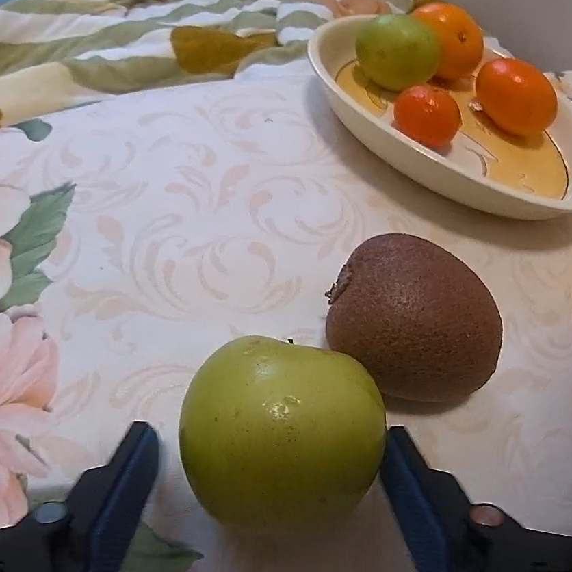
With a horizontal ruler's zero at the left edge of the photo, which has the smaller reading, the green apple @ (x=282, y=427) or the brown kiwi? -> the green apple
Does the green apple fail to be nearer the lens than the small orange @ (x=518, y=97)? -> no
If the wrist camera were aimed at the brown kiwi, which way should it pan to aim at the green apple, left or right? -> left
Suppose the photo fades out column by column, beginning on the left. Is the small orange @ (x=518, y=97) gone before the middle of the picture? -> no
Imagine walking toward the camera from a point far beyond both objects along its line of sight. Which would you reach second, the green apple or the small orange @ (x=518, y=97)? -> the green apple
